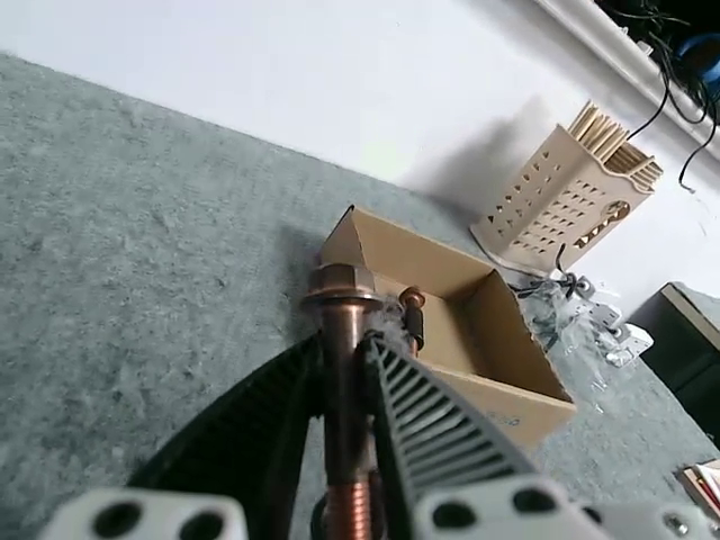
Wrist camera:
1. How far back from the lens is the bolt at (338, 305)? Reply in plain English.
The scene depth at the bolt at (338, 305) is 11.2cm.
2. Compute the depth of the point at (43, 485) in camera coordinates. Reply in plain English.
The distance between the camera and the point at (43, 485) comes out to 18.1cm.
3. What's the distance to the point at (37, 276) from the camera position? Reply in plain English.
The camera sees the point at (37, 276) at a depth of 24.2cm.
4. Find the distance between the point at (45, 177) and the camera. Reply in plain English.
The distance from the camera to the point at (45, 177) is 29.4cm.
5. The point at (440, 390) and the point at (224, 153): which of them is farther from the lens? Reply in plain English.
For the point at (440, 390) versus the point at (224, 153), the deeper object is the point at (224, 153).
